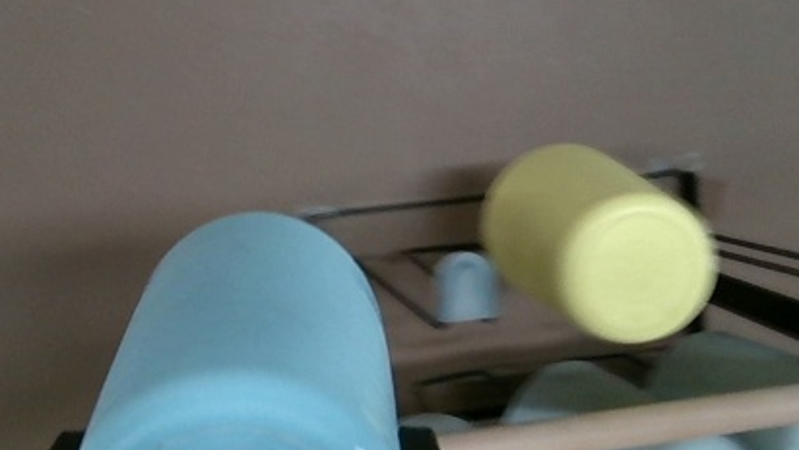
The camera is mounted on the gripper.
the yellow cup broader than 8 centimeters
Reply YES or NO.

NO.

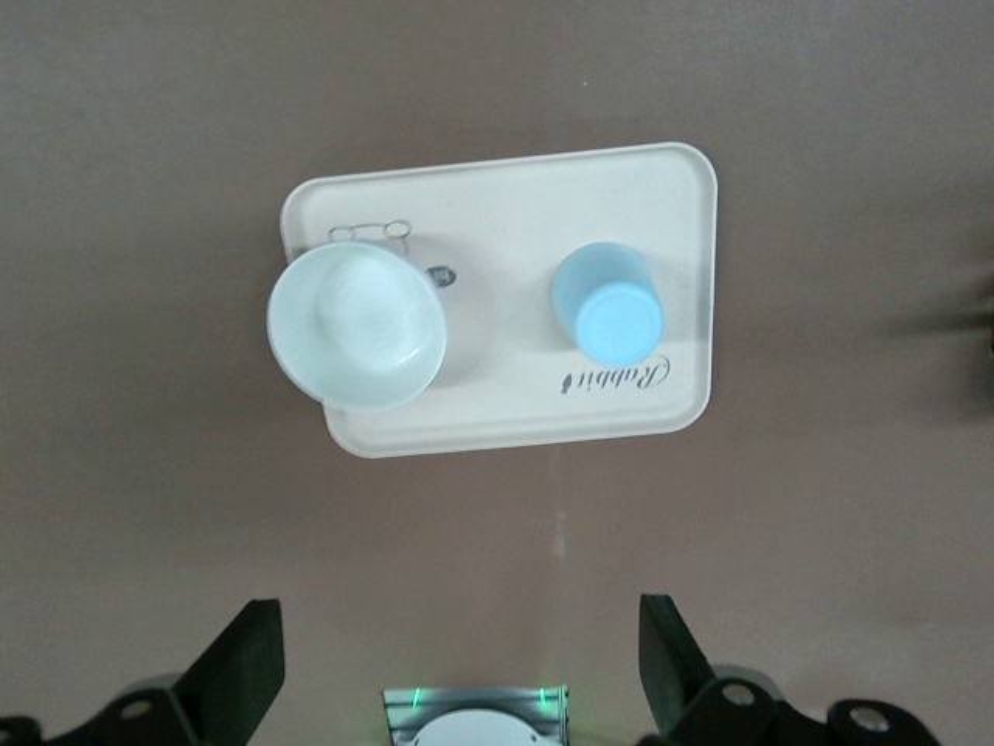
the light blue cup broader than 20 centimeters
Reply YES or NO.

NO.

